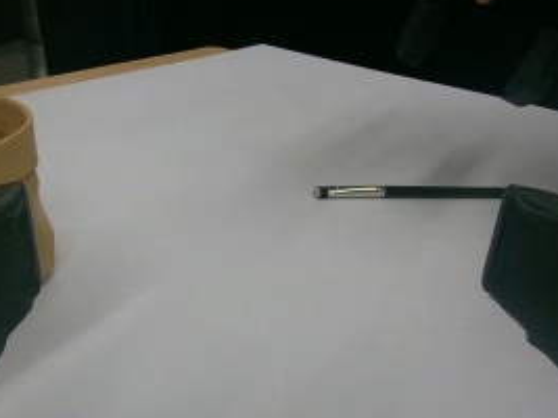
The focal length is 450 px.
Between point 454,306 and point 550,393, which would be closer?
point 550,393

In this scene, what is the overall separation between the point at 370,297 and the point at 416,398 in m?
0.056

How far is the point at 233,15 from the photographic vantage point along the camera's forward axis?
1.357 metres

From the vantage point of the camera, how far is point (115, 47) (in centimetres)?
229.3

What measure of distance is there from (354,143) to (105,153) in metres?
0.207

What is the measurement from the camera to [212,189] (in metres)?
0.298

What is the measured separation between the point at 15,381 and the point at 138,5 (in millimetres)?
2508

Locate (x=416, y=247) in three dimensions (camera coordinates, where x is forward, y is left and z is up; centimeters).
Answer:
(27.0, -7.8, -2.2)

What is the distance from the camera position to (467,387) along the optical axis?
185 mm

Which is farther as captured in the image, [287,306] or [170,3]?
[170,3]

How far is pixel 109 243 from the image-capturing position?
232mm

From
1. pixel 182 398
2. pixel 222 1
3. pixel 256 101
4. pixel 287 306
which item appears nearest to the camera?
pixel 182 398

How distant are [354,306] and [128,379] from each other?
108mm

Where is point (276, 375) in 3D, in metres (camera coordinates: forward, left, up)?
(0.176, 0.001, -0.065)

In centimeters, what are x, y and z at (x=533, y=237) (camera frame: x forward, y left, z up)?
(7.9, -4.2, -0.5)

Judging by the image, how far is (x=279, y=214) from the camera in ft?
0.925

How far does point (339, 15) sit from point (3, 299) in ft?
3.902

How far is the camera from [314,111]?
18.33 inches

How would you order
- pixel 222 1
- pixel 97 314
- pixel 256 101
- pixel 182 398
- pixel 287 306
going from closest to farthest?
pixel 182 398 < pixel 97 314 < pixel 287 306 < pixel 256 101 < pixel 222 1

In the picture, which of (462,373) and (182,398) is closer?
(182,398)

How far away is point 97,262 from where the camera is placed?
0.717ft

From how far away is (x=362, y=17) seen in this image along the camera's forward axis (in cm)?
110.3

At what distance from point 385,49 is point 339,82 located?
1.901 ft
